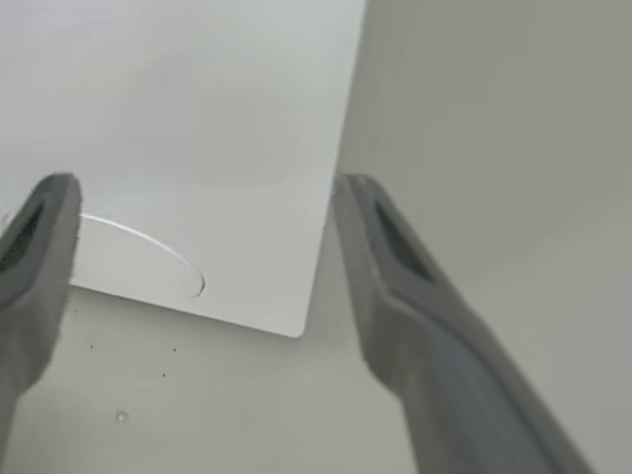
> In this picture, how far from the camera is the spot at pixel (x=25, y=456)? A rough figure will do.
38 centimeters
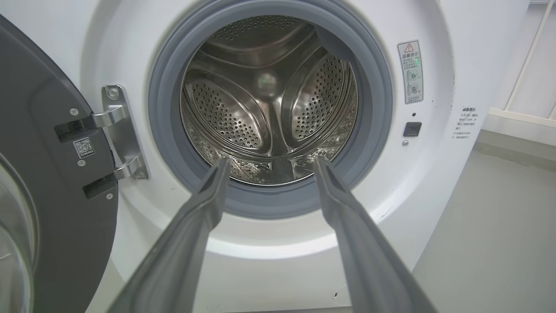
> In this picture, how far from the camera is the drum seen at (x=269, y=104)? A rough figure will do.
67 centimeters
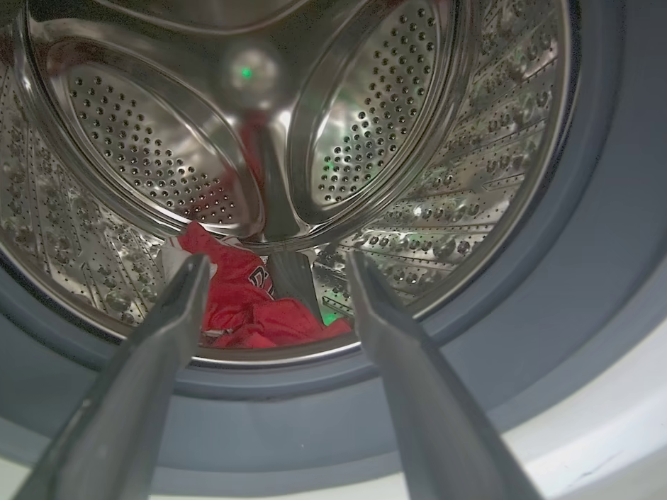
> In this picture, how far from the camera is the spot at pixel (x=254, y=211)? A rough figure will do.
52 centimeters
